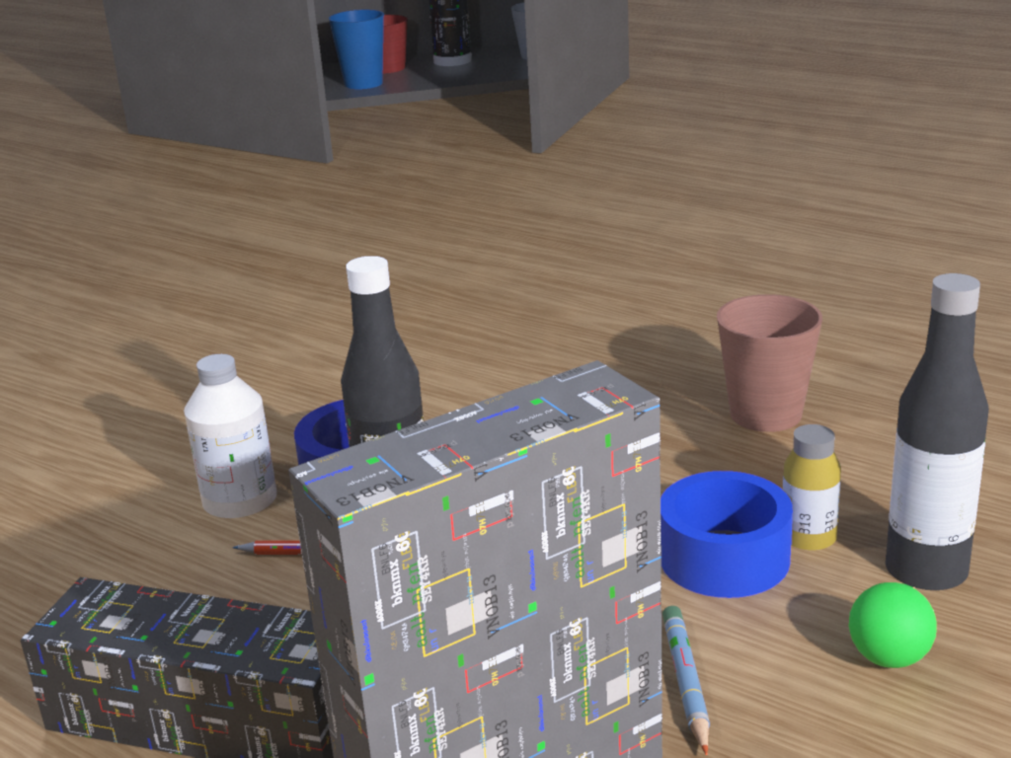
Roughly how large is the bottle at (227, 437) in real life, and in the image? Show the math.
Real size: about 13.7 cm
Edges: (214, 354), (241, 516)
Size in pixels = sqrt((241 - 214)^2 + (516 - 354)^2) = 164 px
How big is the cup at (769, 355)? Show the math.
Real size: about 12.5 cm
Edges: (769, 294), (769, 431)
Size in pixels = 431 - 294 = 137 px
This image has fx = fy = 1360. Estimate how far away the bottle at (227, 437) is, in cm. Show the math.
Depth = focal length * real size / size in pixels = 1360 * 13.7 / 164 = 113.6 cm
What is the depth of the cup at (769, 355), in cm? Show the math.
Depth = focal length * real size / size in pixels = 1360 * 12.5 / 137 = 124.1 cm
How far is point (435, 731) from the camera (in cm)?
73.4
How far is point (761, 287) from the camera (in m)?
1.47
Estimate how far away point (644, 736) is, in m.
0.83
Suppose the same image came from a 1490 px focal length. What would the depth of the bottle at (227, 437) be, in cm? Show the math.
Depth = focal length * real size / size in pixels = 1490 * 13.7 / 164 = 124.5 cm
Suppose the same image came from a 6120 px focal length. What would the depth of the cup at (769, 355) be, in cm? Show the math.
Depth = focal length * real size / size in pixels = 6120 * 12.5 / 137 = 558.4 cm
